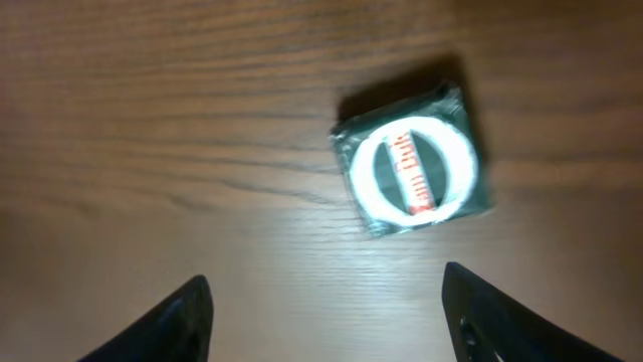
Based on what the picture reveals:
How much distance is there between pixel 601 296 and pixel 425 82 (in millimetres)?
165

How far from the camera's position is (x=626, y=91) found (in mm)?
147

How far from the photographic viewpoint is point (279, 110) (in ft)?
0.596

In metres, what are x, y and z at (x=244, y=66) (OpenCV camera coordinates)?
(-0.040, -0.061, 0.176)

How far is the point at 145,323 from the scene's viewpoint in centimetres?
6.7

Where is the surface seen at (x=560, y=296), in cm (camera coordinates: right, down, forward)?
(14.6, 7.0, 19.5)

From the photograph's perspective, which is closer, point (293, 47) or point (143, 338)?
point (143, 338)

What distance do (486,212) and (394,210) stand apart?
5.7cm

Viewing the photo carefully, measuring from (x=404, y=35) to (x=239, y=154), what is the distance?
0.367ft

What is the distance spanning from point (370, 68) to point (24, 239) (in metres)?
0.307

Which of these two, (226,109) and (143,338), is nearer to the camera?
(143,338)

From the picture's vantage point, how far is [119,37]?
18.2 cm

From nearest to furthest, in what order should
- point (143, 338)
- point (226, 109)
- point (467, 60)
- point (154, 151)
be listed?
1. point (143, 338)
2. point (467, 60)
3. point (226, 109)
4. point (154, 151)

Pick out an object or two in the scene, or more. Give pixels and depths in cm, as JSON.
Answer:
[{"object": "packet", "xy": [412, 167], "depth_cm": 15.9}]

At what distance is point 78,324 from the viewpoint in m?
0.300

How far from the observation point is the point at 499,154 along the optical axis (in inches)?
6.64

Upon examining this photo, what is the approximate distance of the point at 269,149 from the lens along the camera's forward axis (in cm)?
19.2

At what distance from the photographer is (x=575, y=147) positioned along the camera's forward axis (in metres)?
0.160
